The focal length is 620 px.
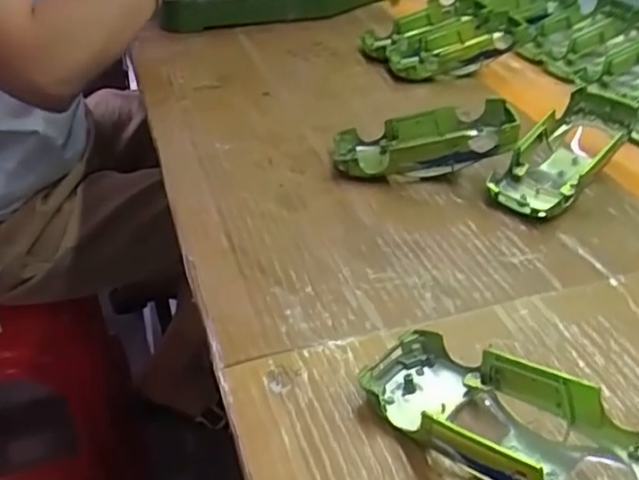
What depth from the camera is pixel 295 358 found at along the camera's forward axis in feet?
1.046

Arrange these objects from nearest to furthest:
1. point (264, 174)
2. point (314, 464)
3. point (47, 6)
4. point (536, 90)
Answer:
point (314, 464) < point (264, 174) < point (47, 6) < point (536, 90)

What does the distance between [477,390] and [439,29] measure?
450 mm

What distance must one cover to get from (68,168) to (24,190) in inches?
2.32

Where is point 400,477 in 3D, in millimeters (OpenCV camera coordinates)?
(35, 102, 268)

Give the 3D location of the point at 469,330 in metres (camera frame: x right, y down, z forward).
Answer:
(0.081, 0.049, 0.341)

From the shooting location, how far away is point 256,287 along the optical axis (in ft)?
1.176

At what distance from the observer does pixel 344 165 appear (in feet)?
1.496

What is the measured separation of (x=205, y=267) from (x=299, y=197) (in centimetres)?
9.4

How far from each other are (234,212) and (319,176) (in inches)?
2.99

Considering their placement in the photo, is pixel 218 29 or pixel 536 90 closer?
pixel 536 90

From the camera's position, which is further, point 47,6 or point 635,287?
point 47,6

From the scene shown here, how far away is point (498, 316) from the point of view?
1.156 ft

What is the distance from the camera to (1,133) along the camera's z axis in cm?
69.0

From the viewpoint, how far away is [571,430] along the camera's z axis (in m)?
0.274

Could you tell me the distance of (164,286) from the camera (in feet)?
3.817

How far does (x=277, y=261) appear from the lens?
37.6cm

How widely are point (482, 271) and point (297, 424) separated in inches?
6.23

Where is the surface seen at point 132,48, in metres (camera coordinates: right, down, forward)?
(-0.184, -0.187, 0.609)

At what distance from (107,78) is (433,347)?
955 mm

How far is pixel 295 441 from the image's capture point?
0.281m

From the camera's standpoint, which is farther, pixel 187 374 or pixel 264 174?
pixel 187 374

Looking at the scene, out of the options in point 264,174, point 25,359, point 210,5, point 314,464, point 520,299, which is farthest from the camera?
point 25,359
